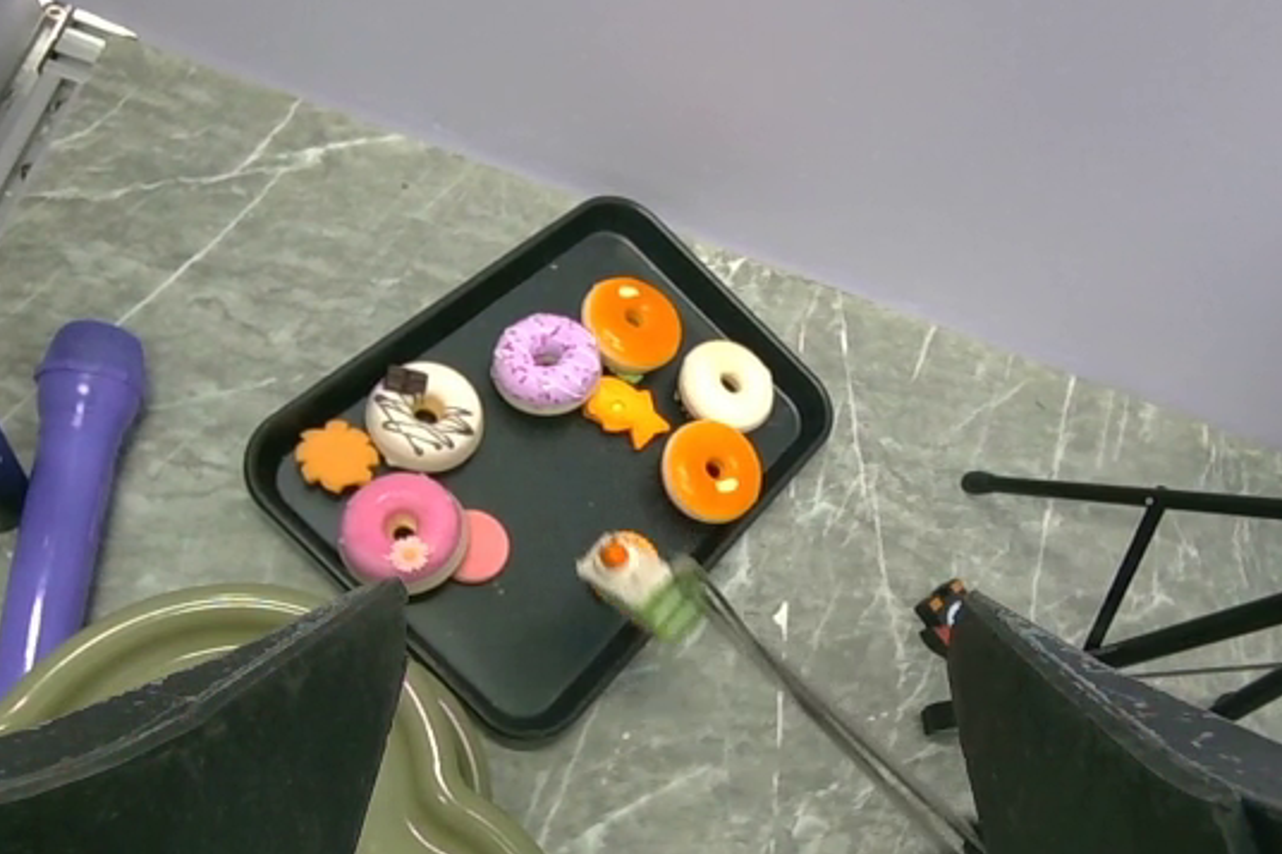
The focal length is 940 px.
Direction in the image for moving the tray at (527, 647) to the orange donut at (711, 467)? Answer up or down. Up.
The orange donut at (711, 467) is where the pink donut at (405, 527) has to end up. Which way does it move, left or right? Right.
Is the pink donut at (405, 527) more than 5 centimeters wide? Yep.
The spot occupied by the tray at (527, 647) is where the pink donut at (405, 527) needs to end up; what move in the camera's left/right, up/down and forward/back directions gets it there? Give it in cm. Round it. Right: 6 centimeters, then down: 7 centimeters, then forward: 3 centimeters.
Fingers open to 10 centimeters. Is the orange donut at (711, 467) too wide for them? Nope.
